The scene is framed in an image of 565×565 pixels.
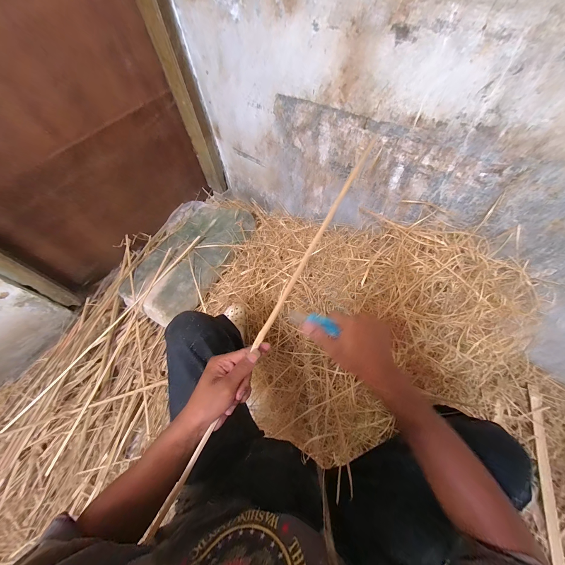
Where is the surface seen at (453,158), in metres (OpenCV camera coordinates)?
(0.390, -0.283, 0.564)

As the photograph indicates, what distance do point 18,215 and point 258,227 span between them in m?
0.865

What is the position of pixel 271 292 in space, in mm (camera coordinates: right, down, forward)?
(-39, 36, 917)

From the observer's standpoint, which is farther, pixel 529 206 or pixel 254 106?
pixel 254 106

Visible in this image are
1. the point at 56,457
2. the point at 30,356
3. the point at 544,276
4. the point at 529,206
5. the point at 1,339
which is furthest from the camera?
the point at 30,356

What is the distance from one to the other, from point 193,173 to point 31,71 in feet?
1.895

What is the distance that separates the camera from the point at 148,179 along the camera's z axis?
3.602 ft

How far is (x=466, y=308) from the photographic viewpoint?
56.5cm

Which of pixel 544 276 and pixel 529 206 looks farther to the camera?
pixel 544 276

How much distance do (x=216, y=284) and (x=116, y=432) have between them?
60.6cm

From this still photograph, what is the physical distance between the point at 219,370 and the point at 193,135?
112.5cm

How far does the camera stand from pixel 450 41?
0.442 metres

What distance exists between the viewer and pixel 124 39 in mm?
829

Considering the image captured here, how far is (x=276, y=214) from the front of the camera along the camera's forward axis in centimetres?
114.5

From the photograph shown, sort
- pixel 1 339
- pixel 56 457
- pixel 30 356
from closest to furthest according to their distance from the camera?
pixel 56 457, pixel 1 339, pixel 30 356

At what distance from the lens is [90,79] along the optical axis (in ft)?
2.774

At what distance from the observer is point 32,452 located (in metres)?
0.790

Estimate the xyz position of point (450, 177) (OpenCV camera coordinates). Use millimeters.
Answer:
(405, -254, 595)

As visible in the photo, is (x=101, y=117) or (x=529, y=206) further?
(x=101, y=117)

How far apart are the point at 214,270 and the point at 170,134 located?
0.623 m

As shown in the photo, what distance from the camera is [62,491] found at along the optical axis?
755 millimetres

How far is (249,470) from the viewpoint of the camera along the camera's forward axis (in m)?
0.459

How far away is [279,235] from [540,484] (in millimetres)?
1100
